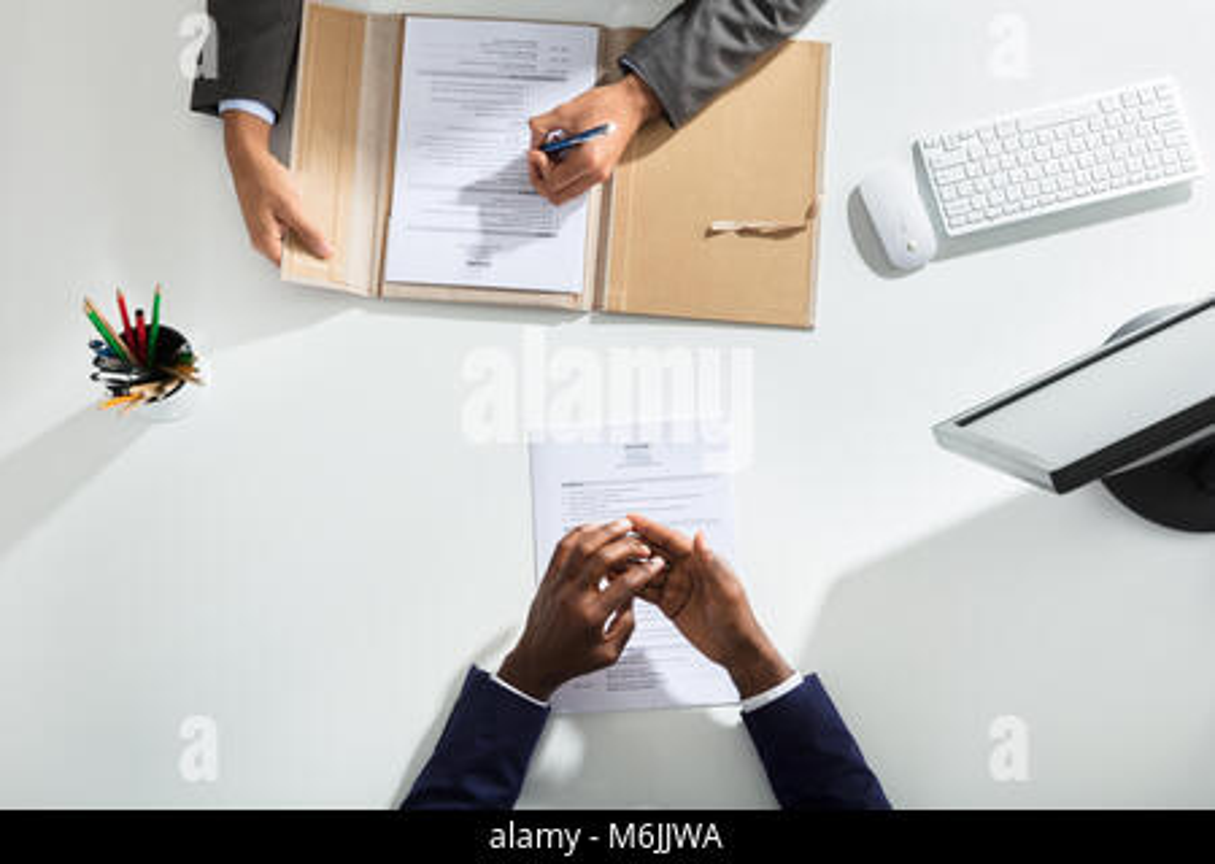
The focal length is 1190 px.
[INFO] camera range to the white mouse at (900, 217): 49.5 inches
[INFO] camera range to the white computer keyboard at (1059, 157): 49.8 inches
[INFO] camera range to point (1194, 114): 50.9 inches
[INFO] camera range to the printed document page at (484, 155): 49.9 inches
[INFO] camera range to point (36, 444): 50.0 inches
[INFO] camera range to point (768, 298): 49.8 inches
